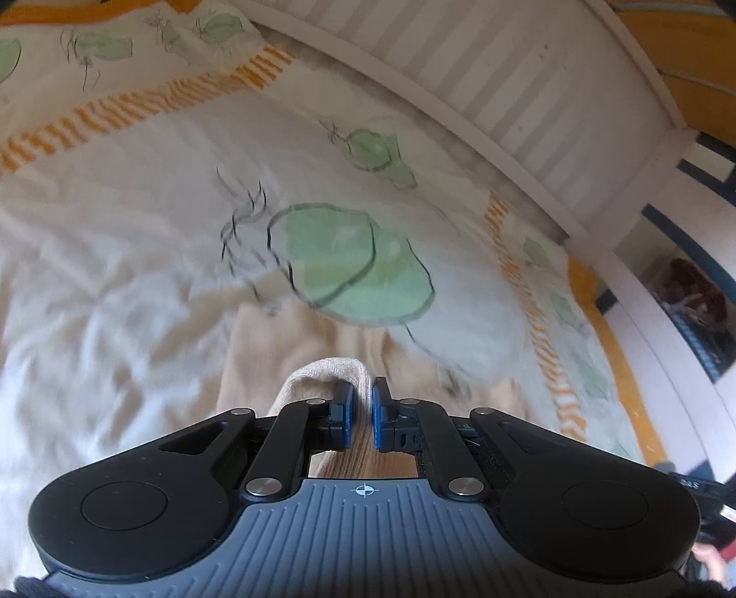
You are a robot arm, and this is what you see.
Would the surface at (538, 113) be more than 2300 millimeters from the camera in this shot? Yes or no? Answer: no
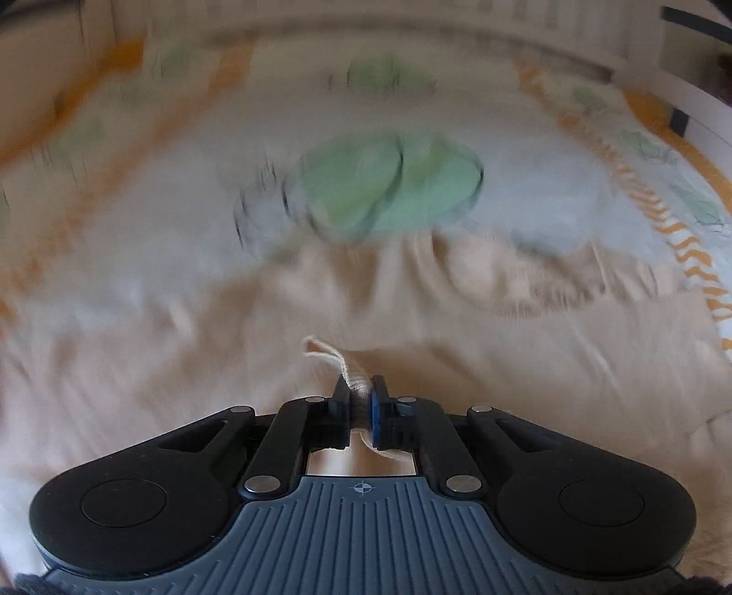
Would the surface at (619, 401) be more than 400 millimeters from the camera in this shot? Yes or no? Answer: no
